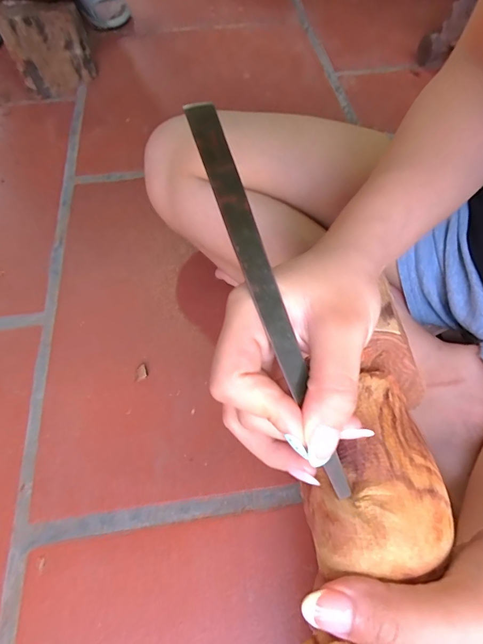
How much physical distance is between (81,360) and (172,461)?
0.557 feet

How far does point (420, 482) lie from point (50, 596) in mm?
354

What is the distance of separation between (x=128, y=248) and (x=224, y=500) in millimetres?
363

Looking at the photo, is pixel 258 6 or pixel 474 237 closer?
pixel 474 237

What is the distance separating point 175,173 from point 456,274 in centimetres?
29.0

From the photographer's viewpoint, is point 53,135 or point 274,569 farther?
point 53,135

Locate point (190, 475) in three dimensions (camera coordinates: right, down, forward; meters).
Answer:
(-0.054, 0.161, 0.373)

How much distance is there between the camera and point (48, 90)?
28.11 inches

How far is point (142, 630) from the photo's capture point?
0.31 metres

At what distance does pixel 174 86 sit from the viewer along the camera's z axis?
0.75 m

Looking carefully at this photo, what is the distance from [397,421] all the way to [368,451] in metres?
0.03

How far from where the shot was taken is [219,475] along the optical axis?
1.220 ft

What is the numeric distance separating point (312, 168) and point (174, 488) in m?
0.35

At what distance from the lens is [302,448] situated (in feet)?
0.49

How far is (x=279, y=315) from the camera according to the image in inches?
6.36

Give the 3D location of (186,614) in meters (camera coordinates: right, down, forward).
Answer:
(-0.049, 0.260, 0.316)

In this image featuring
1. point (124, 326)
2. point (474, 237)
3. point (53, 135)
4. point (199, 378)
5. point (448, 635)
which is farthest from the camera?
point (53, 135)

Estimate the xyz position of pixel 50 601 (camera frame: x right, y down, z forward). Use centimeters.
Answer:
(-17.3, 25.4, 32.4)

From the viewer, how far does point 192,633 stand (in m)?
0.31

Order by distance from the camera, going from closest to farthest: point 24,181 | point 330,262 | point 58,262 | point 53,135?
point 330,262 < point 58,262 < point 24,181 < point 53,135

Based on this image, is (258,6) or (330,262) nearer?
(330,262)

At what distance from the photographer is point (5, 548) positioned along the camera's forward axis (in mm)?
350

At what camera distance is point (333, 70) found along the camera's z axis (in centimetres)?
76.8
